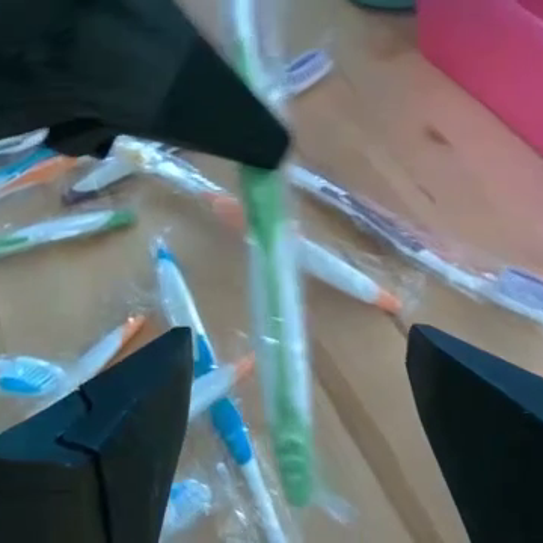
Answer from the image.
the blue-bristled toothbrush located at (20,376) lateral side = left
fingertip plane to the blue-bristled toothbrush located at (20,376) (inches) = 4
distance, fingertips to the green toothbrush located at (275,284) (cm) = 3
